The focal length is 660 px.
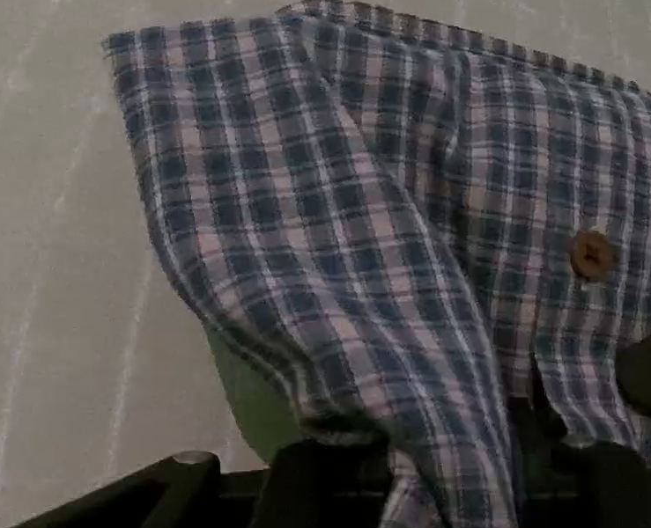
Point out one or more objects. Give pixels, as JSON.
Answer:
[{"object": "plaid shirt", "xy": [444, 190]}, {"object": "brown button", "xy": [591, 254]}]

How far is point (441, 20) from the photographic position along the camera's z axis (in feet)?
1.064

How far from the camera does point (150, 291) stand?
229mm

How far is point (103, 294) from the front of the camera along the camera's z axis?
225mm

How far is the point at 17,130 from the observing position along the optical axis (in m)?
0.235

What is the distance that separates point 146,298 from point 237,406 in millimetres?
50

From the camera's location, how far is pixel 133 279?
0.230 metres

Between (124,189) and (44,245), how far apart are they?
3.7cm

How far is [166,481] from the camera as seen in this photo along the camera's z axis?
0.091 m

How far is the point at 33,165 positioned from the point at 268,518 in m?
0.198

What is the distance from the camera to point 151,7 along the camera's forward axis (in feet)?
0.892

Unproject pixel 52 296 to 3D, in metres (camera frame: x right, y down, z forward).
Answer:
(-0.097, 0.011, 0.219)

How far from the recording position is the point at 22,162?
0.232 m

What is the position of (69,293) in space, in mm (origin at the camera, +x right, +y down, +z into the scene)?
(-92, 10, 222)

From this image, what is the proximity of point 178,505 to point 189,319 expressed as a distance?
5.86 inches
